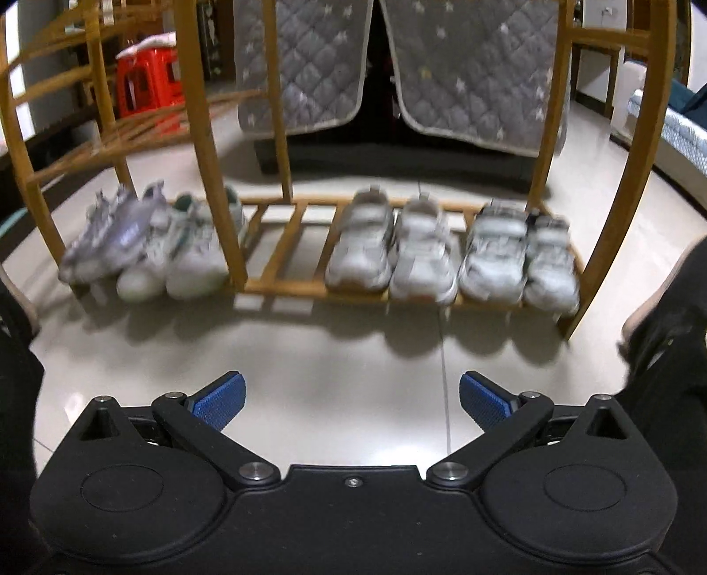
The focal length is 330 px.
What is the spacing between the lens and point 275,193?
2.192 feet

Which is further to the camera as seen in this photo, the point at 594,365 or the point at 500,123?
the point at 500,123

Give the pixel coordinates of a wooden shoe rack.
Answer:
(283, 261)

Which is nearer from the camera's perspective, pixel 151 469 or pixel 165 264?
pixel 151 469

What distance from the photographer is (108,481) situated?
42 mm

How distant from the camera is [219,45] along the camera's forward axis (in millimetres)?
3065

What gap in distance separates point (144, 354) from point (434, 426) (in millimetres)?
363

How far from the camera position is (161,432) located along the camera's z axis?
7.8cm

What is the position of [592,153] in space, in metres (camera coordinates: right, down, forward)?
(0.948, -0.569, 0.958)

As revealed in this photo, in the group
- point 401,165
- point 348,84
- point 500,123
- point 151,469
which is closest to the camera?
point 151,469

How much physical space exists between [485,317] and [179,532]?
1.330 ft

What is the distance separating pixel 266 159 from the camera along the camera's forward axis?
672 mm

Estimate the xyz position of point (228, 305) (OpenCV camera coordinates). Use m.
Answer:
(-0.168, 0.012, 0.426)

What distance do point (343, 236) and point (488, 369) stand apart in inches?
8.66

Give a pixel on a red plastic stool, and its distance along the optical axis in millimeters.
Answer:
(150, 84), 1036 millimeters

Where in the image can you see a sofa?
(676, 128)

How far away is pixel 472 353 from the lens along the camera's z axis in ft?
1.16

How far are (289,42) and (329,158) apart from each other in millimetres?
266

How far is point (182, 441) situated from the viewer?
0.216 feet

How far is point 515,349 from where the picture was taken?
353mm
